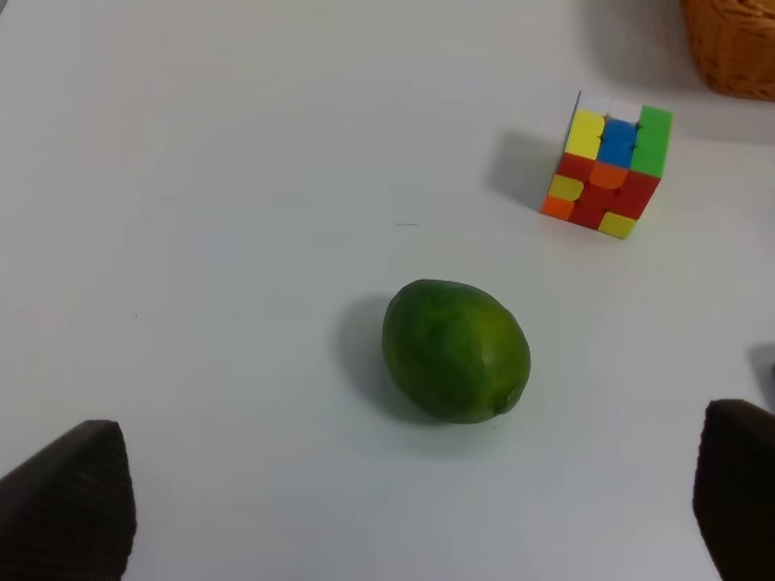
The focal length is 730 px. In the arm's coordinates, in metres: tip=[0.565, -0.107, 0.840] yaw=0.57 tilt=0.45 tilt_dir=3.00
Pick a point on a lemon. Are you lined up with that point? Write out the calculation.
Lemon: at (457, 350)
Spot straight below the gripper: (535, 346)
Offset right in the image ≈ -0.027 m
Offset up in the image ≈ -0.003 m
Image right, in the arm's axes = (cos(yaw), sin(yaw)) = (cos(0.57), sin(0.57)) = (0.842, 0.540)
Image up, in the arm's axes = (-sin(yaw), cos(yaw)) = (-0.540, 0.842)
Move = offset right · image right + offset up · image up = -0.027 · (0.842, 0.540) + (-0.003) · (-0.540, 0.842) = (-0.021, -0.017) m
Goal = tip + move = (0.565, -0.107) + (-0.021, -0.017) = (0.544, -0.124) m
Distance to move = √((-0.021)² + (-0.017)²) = 0.027 m
Lined up (within 0.02 m)? 0.027 ≥ 0.02, so no
